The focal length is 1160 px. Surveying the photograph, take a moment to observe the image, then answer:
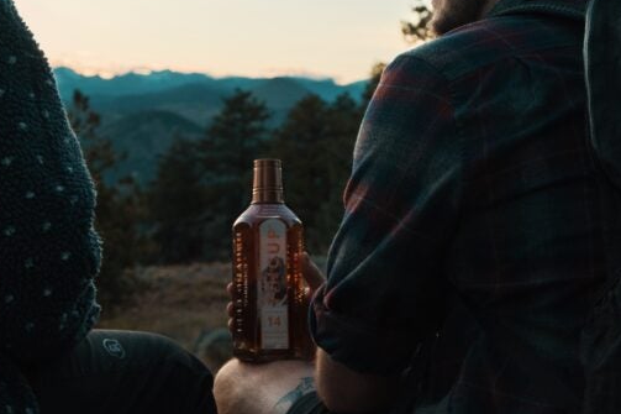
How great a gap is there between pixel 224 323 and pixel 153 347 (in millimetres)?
12830

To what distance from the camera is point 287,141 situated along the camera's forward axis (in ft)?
92.8

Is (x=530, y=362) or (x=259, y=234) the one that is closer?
(x=530, y=362)

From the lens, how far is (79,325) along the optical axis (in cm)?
207

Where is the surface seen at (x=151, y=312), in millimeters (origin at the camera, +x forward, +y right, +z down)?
(16937, -2320, 1521)

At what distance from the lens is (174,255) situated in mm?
30423

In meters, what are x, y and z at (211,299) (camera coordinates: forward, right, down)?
(18.26, -1.55, 1.44)

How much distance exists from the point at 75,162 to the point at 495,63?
30.5 inches

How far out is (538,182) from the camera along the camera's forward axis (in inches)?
80.4

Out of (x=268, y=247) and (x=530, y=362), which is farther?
(x=268, y=247)

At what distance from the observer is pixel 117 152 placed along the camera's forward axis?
13327 millimetres

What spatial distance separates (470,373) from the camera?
2.13 metres

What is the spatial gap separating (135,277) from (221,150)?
16984 millimetres

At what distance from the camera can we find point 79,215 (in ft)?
6.42

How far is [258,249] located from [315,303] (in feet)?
1.54

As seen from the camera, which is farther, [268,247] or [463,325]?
[268,247]

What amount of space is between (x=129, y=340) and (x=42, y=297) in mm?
495

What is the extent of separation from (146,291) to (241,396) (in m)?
13.6

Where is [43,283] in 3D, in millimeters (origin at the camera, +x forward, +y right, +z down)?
(1947, -449, 129)

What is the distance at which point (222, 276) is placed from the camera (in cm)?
2075

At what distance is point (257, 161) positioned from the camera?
2831 mm
